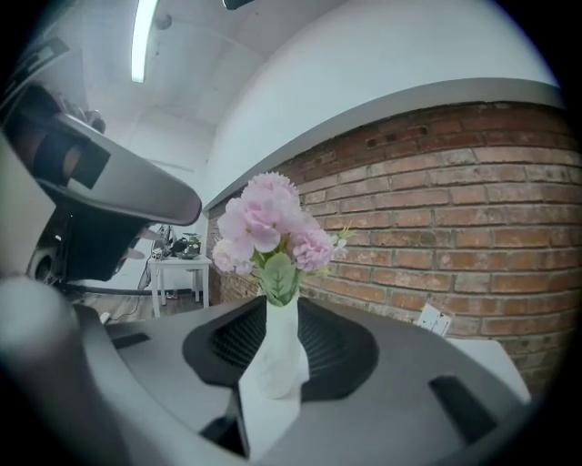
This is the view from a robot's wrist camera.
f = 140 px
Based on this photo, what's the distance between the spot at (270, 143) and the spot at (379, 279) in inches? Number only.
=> 29.7
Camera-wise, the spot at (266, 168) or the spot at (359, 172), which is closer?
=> spot at (359, 172)
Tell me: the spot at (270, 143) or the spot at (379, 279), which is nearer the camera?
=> spot at (379, 279)
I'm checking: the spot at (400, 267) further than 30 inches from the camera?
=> Nope.
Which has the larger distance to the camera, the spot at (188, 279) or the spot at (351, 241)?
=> spot at (188, 279)
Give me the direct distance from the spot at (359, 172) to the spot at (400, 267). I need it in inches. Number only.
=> 13.7
